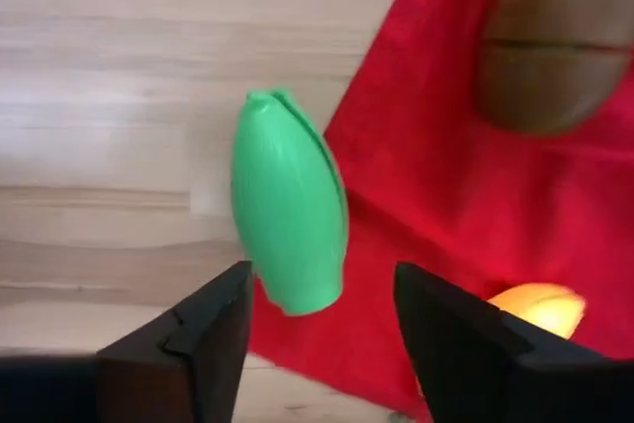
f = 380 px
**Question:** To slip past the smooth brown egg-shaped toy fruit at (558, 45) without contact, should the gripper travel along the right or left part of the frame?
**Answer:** left

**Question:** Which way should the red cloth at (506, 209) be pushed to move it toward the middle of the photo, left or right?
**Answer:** left

